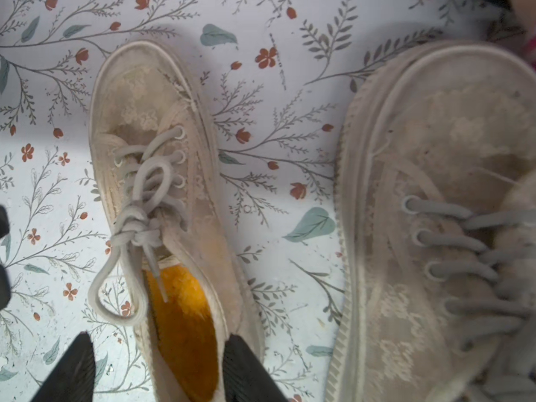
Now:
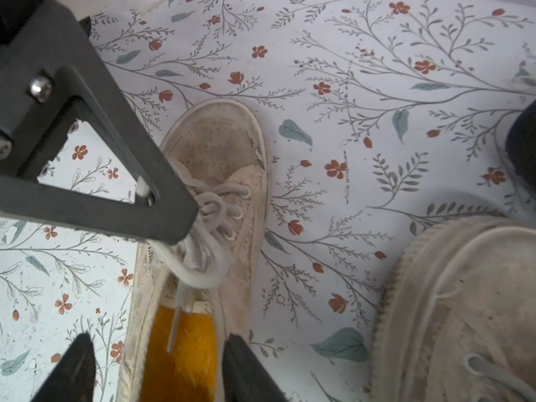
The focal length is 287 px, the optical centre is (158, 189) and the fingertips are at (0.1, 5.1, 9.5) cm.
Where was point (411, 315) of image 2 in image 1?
[355, 181]
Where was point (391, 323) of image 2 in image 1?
[342, 193]
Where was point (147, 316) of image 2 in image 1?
[134, 282]
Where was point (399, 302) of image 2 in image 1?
[345, 171]
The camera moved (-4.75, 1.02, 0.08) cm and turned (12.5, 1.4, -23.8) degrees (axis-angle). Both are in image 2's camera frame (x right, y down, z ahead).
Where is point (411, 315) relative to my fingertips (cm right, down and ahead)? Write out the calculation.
In image 1: (355, 181)
Lens distortion: small
With the camera's turn undone = (355, 181) rotated by (-12.5, -1.4, 23.8) degrees = (327, 324)
Shift in x = 327 - 411 = -84 px
Pixels from centre = 327 - 158 = 169 px
Depth = (focal length × move right - pixels from centre × move ahead) / shift = (287 × (-4.75) - 169 × 0.08) / (-84) = (-1363.25 - 13.52) / (-84) = -1376.77 / (-84) = 16.4 cm
Right of the camera ≈ 14.6 cm
Down from the camera ≈ 6.7 cm
Offset = (right, down, depth) - fingertips = (14.6, 6.7, 16.4) - (0.1, 5.1, 9.5) = (14.5, 1.6, 6.9) cm
If I closed now, would that point be between the fingertips? no
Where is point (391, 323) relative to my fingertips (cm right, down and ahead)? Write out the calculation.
In image 1: (342, 193)
Lens distortion: small
With the camera's turn undone = (342, 193) rotated by (-12.5, -1.4, 23.8) degrees = (311, 331)
Shift in x = 311 - 391 = -80 px
Pixels from centre = 311 - 158 = 153 px
Depth = (focal length × move right - pixels from centre × move ahead) / shift = (287 × (-4.75) - 153 × 0.08) / (-80) = (-1363.25 - 12.24) / (-80) = -1375.49 / (-80) = 17.2 cm
Right of the camera ≈ 14.0 cm
Down from the camera ≈ 7.5 cm
Offset = (right, down, depth) - fingertips = (14.0, 7.5, 17.2) - (0.1, 5.1, 9.5) = (13.9, 2.4, 7.7) cm
If I closed now, would that point be between the fingertips? no
